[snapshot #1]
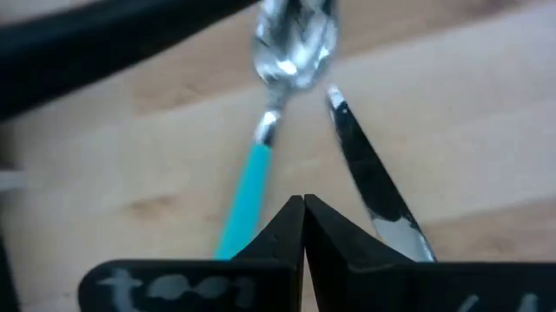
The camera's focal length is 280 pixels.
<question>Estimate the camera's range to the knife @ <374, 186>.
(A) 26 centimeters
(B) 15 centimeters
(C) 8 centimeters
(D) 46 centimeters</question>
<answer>B</answer>
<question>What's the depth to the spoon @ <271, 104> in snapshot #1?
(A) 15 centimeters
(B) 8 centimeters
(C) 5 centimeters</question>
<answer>A</answer>
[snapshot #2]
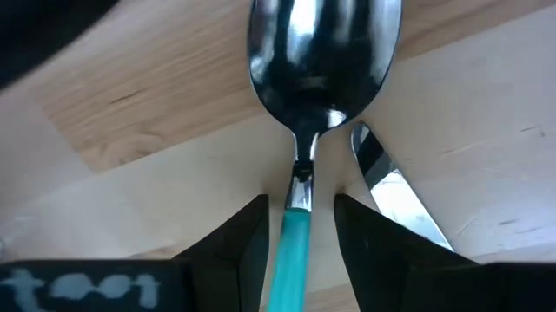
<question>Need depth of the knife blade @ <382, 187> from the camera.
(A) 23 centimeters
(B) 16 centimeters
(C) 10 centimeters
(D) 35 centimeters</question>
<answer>C</answer>
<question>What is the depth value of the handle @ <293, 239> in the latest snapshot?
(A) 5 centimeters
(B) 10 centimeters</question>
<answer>B</answer>
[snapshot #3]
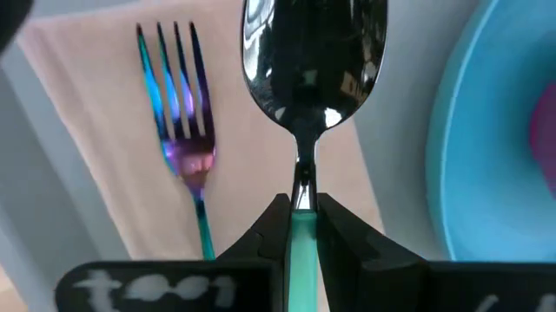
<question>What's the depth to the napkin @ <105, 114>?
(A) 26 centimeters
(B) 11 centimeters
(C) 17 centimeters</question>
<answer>B</answer>
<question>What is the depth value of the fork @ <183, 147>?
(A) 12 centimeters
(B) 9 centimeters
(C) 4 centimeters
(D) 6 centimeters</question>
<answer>A</answer>
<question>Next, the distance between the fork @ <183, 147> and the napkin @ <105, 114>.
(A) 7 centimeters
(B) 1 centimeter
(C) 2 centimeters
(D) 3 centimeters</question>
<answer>D</answer>
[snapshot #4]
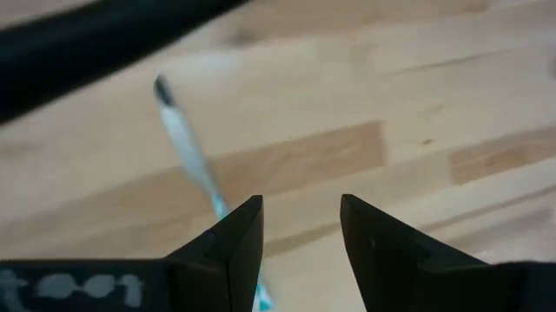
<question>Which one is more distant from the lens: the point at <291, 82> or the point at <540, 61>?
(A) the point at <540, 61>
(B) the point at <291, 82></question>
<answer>A</answer>
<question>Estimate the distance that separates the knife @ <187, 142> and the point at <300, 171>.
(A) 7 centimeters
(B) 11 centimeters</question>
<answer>B</answer>
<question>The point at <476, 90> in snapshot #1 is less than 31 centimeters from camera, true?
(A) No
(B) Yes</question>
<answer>B</answer>
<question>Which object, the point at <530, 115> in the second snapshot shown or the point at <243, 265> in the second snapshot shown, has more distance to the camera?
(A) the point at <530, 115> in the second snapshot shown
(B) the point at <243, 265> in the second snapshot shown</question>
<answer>A</answer>
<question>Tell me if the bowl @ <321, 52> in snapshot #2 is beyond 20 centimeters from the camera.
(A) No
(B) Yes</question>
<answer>A</answer>
